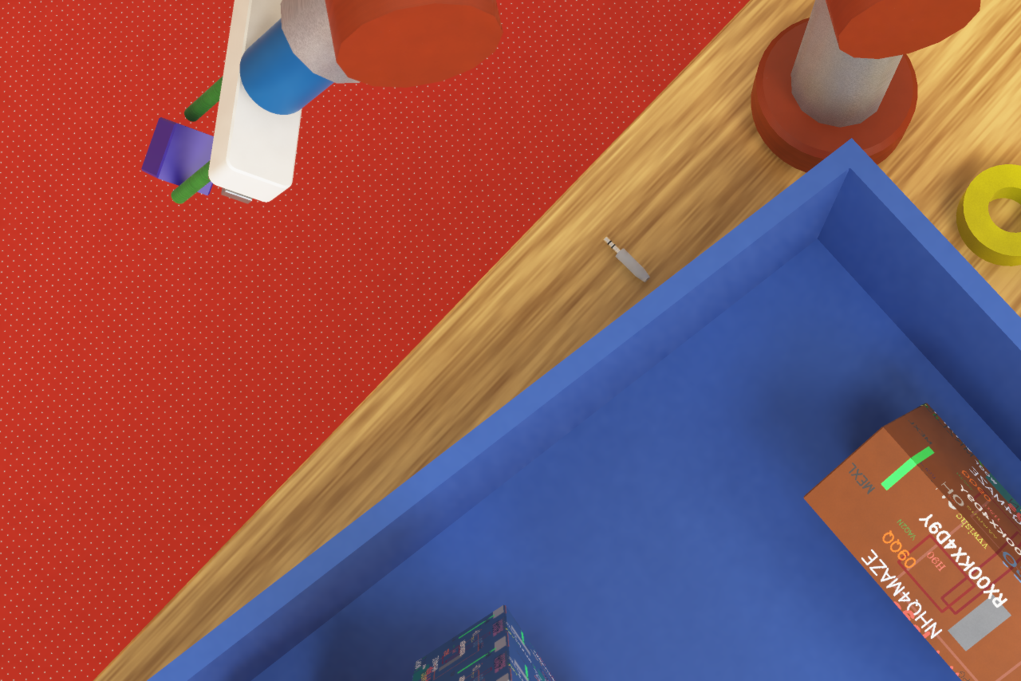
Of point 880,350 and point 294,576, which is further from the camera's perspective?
point 880,350

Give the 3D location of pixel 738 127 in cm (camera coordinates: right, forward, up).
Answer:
(15.4, 113.4, 14.3)

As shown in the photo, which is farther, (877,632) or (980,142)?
(980,142)

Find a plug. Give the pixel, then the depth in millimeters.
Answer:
(628,261), 1098 millimeters

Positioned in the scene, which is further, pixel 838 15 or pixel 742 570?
pixel 742 570

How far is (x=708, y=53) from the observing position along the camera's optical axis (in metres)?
1.15

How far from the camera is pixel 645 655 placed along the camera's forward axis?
3.364 feet

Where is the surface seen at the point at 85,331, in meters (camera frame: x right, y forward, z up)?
(-0.522, 2.068, 0.011)

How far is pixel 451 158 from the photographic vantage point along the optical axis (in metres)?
2.13

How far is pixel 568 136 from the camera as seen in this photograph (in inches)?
84.31

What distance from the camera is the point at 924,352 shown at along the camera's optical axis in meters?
1.08

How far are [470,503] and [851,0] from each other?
0.38 metres

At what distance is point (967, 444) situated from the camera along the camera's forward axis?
3.489 ft

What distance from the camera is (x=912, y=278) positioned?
3.351 ft

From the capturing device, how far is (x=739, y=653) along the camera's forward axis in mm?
1025

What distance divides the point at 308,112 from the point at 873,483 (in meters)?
1.34

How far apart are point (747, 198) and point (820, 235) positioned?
0.06 meters

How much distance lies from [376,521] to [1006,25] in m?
0.57
